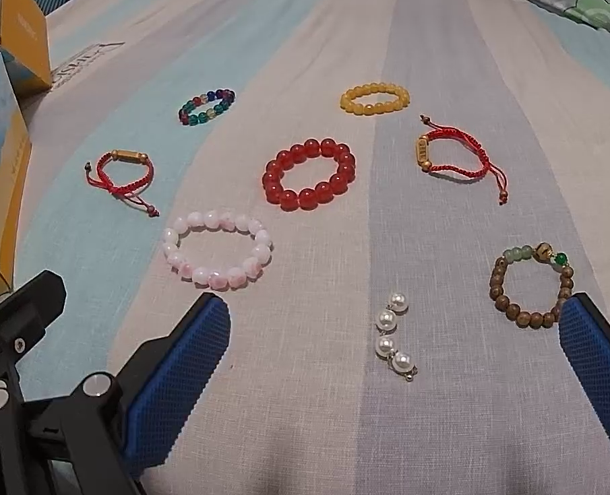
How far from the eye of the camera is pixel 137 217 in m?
0.30

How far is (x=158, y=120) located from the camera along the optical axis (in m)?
0.40

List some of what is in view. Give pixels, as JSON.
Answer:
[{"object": "short pearl string", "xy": [385, 345]}, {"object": "brown wooden bracelet", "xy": [531, 295]}]

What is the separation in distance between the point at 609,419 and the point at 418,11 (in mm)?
735

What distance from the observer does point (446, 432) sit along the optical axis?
18.1 centimetres

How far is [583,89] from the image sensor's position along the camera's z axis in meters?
0.39

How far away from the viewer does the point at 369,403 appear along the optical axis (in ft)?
0.65

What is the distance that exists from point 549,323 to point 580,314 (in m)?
0.14

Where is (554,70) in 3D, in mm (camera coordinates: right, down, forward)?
(320, -228, 432)

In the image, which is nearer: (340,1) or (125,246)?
(125,246)

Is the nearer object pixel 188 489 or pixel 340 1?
pixel 188 489

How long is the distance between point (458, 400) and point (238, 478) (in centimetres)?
11.6

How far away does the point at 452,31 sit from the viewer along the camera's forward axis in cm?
54.3

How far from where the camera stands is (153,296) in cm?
25.5

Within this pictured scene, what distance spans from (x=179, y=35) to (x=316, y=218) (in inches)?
20.59

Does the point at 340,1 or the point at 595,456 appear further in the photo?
the point at 340,1

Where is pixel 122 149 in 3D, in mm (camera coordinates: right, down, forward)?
(-183, -87, 372)

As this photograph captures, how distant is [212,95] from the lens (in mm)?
427
